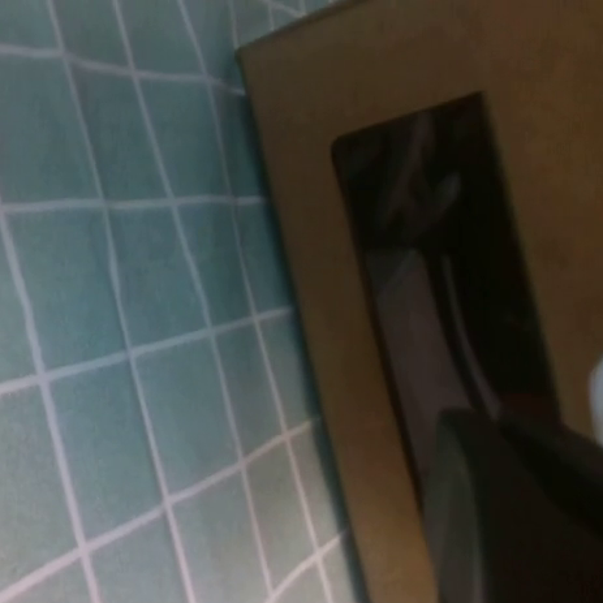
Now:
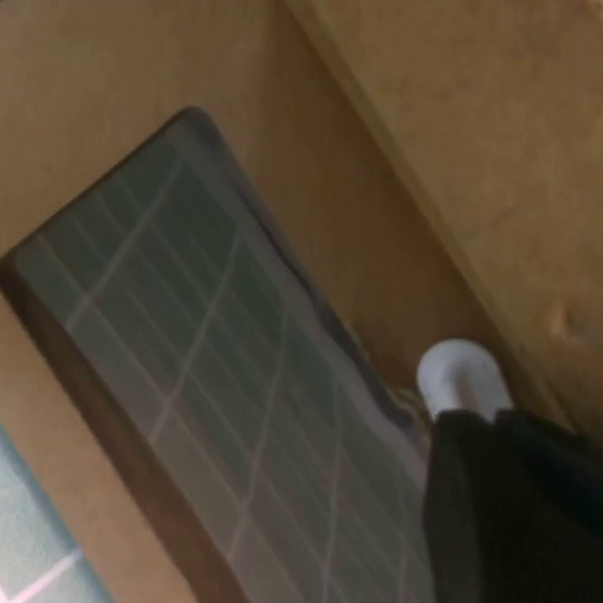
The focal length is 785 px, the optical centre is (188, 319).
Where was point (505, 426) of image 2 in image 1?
on the gripper
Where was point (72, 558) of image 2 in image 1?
[309, 424]
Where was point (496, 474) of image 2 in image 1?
on the gripper
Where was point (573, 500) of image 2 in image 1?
on the gripper
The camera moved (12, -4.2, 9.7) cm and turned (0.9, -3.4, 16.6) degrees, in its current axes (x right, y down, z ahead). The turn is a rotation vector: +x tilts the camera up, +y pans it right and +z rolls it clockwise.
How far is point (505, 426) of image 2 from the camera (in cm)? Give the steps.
Match in image 1: it moves with the camera, so can't triangulate
Depth ≈ 10.3 cm
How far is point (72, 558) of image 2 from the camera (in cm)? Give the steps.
Match in image 1: (309, 424)
Lens distortion: small
With the camera's turn undone = (309, 424) rotated by (-0.9, 3.4, -16.6) degrees = (384, 391)
Disparity in x = 384 − 72 = 312 px
Pixels from centre = 384 − 188 = 196 px
Depth = (focal length × move right − pixels from centre × move ahead) / disparity = (785 × 12 − 196 × 9.7) / 312 = (9420 − 1901.2) / 312 = 7518.8 / 312 = 24.1 cm
